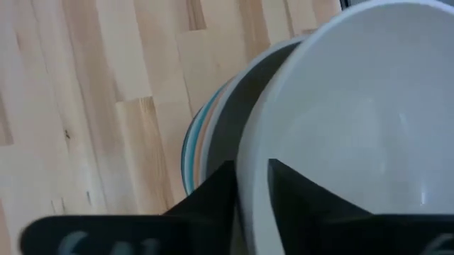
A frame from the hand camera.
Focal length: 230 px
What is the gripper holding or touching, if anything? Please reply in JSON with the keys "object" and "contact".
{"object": "white bowl-like dish", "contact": "the dark fingers are at its rim, and appear to be gripping it"}

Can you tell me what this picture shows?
A black gripper is at the rim of a large white bowl-like dish, with other round dishes showing beneath it on a wooden surface.

What's the depth to the white bowl near 355,106? Answer in cm.
14.4

In which lateral direction, left or right, does the white bowl near 355,106 sit relative to the gripper?
right

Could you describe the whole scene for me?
A light wooden surface made of joined strips fills the left side of the view. On the right is a big, smooth white bowl-like dish, with the curved edges of other dishes, including bluish and orange-tan ones, peeking out from under it. Two dark gripper fingers reach in from the bottom at the white dish's rim.

